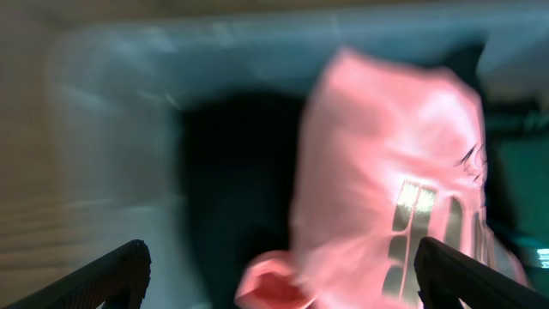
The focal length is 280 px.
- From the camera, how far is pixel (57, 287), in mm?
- 63 mm.
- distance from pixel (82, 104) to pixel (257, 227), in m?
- 0.227 m.
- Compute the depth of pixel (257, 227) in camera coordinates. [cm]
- 21.9 cm.
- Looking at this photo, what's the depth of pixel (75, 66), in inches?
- 11.5 in.
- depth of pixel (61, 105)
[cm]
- 28.3 cm.
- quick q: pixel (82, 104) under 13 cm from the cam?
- No.
